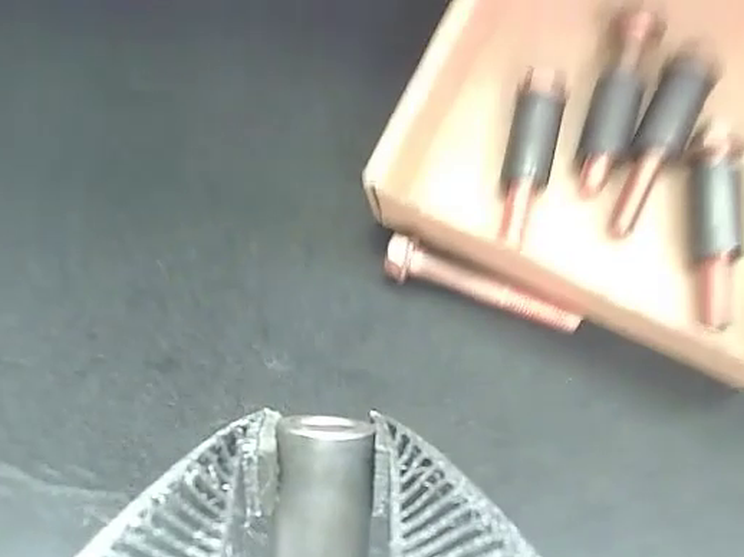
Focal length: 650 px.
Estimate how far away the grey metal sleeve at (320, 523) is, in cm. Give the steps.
Real size ≈ 1.8 cm
Edge pixels: (276, 522), (369, 525)
Size in the image = sqrt((369 - 276)^2 + (525 - 522)^2) = 93 px
Distance = focal length * real size / size in the image = 650 * 1.8 / 93 = 12.6 cm
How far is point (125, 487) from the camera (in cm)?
28.0
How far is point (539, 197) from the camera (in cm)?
25.1
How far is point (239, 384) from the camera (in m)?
0.279
